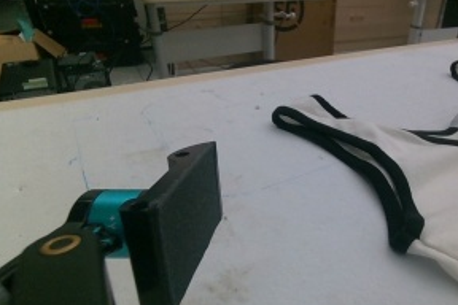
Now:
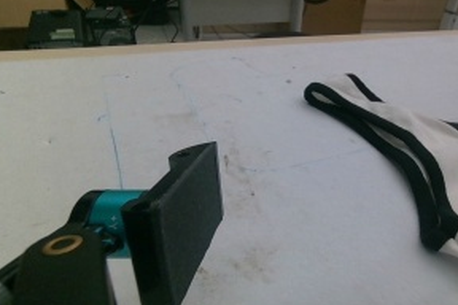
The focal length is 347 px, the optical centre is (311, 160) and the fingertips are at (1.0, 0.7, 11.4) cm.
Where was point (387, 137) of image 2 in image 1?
[353, 150]
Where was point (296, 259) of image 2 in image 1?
[270, 276]
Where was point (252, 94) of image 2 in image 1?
[221, 123]
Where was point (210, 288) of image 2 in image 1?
out of view
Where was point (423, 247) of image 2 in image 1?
[392, 250]
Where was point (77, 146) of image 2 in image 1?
[48, 191]
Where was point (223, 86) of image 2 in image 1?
[193, 118]
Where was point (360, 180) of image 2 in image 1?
[329, 194]
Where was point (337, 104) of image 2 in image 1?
[304, 124]
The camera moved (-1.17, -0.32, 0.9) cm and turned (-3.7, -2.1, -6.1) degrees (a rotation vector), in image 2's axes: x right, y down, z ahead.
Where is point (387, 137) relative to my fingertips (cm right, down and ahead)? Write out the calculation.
In image 1: (353, 150)
Lens distortion: small
Corrected for the turn = (353, 150) rotated by (3.7, 2.1, 6.1) degrees = (368, 133)
Parallax in x = 368 − 387 = -19 px
Pixels from centre = 368 − 311 = 57 px
Depth = (focal length × move right − pixels from centre × move ahead) ÷ parallax = (347 × (-1.17) − 57 × 0.9) ÷ (-19) = (-405.99 − 51.3) ÷ (-19) = -457.29 ÷ (-19) = 24.1 cm
Right of the camera = (x − centre x) × depth ÷ focal length = (387 − 311) × 24.1 ÷ 347 = 5.3 cm
Down from the camera = (y − centre y) × depth ÷ focal length = (137 − 160) × 24.1 ÷ 347 = -1.6 cm
From the fingertips = (right, down, depth) − fingertips = (5.3, -1.6, 24.1) − (1.0, 0.7, 11.4) = (4.3, -2.3, 12.7) cm
Would the fingertips close on that exact spot? no
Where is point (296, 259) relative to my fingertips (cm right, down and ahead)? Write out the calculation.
In image 1: (270, 276)
Lens distortion: small
Corrected for the turn = (270, 276) rotated by (3.7, 2.1, 6.1) degrees = (273, 247)
Parallax in x = 273 − 296 = -23 px
Pixels from centre = 273 − 311 = -38 px
Depth = (focal length × move right − pixels from centre × move ahead) ÷ parallax = (347 × (-1.17) − (-38) × 0.9) ÷ (-23) = (-405.99 − (-34.2)) ÷ (-23) = -371.79 ÷ (-23) = 16.2 cm
Right of the camera = (x − centre x) × depth ÷ focal length = (296 − 311) × 16.2 ÷ 347 = -0.7 cm
Down from the camera = (y − centre y) × depth ÷ focal length = (259 − 160) × 16.2 ÷ 347 = 4.6 cm
From the fingertips = (right, down, depth) − fingertips = (-0.7, 4.6, 16.2) − (1.0, 0.7, 11.4) = (-1.7, 3.9, 4.8) cm
Would the fingertips close on that exact spot? no
